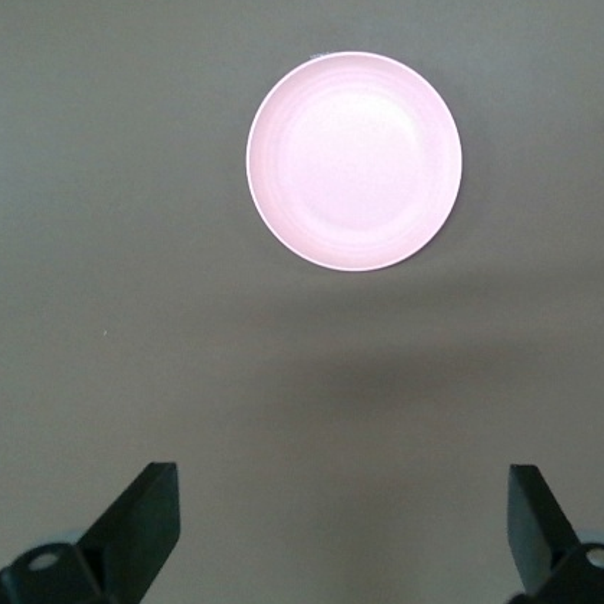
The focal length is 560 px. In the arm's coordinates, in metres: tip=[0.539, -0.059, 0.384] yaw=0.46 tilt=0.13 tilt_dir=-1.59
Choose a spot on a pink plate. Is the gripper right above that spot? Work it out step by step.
Pink plate: at (355, 157)
Spot straight below the gripper: (392, 253)
Gap right in the image ≈ -0.034 m
Gap up in the image ≈ 0.088 m
Image right, in the arm's axes = (cos(yaw), sin(yaw)) = (cos(0.46), sin(0.46)) = (0.896, 0.444)
Image up, in the arm's axes = (-sin(yaw), cos(yaw)) = (-0.444, 0.896)
Move = gap right × image right + gap up × image up = -0.034 × (0.896, 0.444) + 0.088 × (-0.444, 0.896) = (-0.070, 0.064) m
New position = tip + move = (0.539, -0.059) + (-0.070, 0.064) = (0.469, 0.005) m
Distance to move = √((-0.070)² + 0.064²) = 0.095 m
Lined up (within 0.02 m)? 0.095 ≥ 0.02, so no
